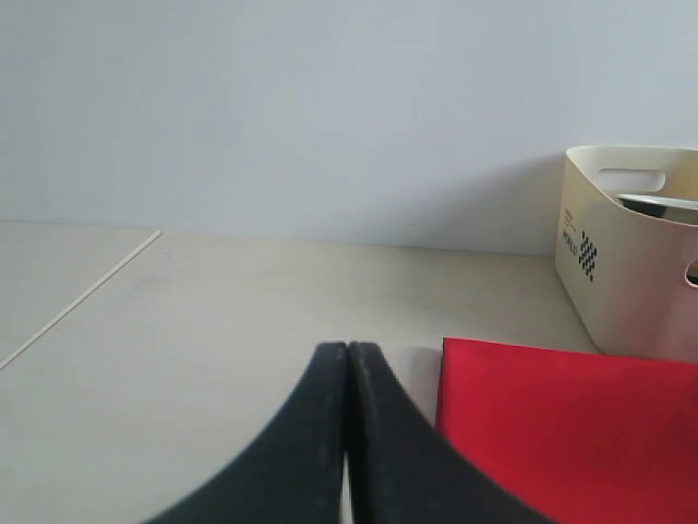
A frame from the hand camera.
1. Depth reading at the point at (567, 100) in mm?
575 mm
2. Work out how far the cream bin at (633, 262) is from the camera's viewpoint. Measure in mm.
437 mm
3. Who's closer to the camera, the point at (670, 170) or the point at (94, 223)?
The point at (670, 170)
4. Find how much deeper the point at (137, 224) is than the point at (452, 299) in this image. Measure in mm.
151 mm
